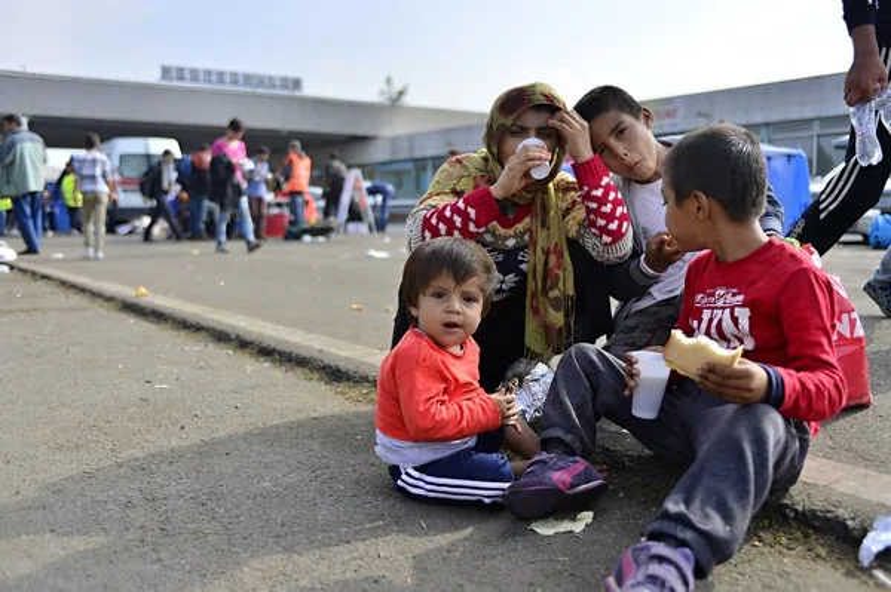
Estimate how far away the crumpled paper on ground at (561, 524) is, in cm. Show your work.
Endpoints: (528, 528), (594, 514)
Physical size ~ 18.2 cm
Apparent size = sqrt((594 - 528)**2 + (528 - 514)**2) = 67 px
Focal length ~ 790 px
Depth = focal length * physical size / apparent size = 790 * 18.2 / 67 = 214.6 cm
